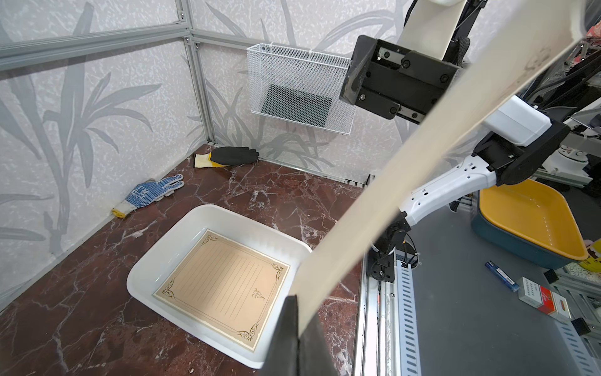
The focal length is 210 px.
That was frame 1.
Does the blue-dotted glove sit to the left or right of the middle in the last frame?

left

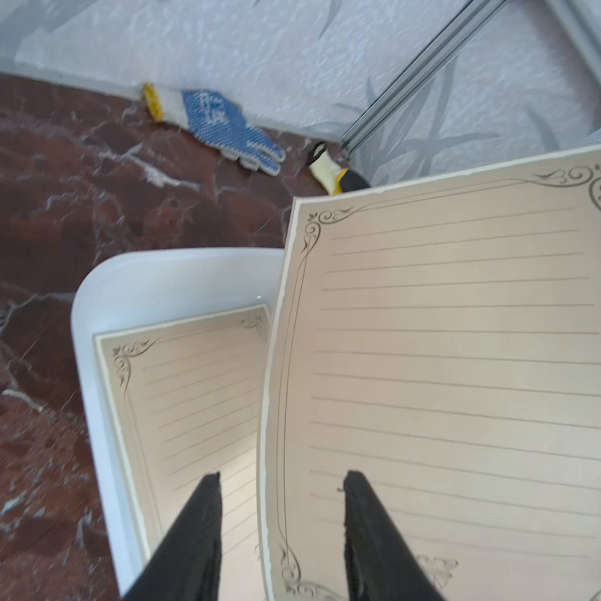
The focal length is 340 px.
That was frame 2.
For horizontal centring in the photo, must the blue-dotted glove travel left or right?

right

